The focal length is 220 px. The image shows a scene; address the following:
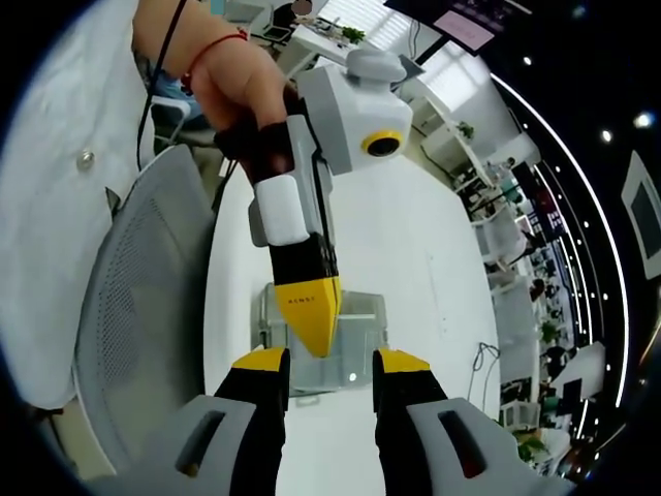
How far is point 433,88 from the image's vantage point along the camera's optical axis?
350.3cm

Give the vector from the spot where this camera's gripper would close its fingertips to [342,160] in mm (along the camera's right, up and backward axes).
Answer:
(4, 126, -17)

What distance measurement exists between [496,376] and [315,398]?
99.4 centimetres

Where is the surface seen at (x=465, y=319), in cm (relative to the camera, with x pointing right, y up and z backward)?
(47.5, -23.8, -64.2)

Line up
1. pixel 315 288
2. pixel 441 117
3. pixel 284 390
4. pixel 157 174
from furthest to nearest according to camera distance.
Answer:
1. pixel 441 117
2. pixel 157 174
3. pixel 315 288
4. pixel 284 390

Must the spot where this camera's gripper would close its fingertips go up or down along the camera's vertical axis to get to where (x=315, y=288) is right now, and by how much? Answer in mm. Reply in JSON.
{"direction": "up", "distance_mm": 44}

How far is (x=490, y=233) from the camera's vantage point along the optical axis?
1.727m

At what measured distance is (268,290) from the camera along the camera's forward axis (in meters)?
0.284

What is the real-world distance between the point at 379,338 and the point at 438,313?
11.04 inches

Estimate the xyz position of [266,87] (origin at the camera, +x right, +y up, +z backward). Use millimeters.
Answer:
(-38, 98, -98)

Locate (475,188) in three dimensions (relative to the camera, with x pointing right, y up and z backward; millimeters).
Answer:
(2915, 1290, -3569)

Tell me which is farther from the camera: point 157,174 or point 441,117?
point 441,117

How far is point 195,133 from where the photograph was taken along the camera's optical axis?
725 millimetres

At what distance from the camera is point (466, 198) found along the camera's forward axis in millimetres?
3604

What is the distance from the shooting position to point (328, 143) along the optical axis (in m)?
0.122

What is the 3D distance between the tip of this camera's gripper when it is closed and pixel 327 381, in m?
0.223

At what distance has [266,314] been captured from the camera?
0.272 metres

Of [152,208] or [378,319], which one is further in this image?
[378,319]

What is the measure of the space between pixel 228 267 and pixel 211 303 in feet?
0.207

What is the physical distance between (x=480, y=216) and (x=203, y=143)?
4.172 metres

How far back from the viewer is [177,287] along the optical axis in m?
0.245

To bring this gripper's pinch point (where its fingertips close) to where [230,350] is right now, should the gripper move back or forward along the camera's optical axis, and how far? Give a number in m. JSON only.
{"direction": "forward", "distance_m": 0.137}

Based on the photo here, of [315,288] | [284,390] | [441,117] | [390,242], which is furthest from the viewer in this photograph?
[441,117]

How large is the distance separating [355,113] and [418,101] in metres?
5.042

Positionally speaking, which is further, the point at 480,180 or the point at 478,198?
the point at 478,198

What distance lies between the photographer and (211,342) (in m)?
0.252

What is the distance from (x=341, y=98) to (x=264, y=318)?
261 mm
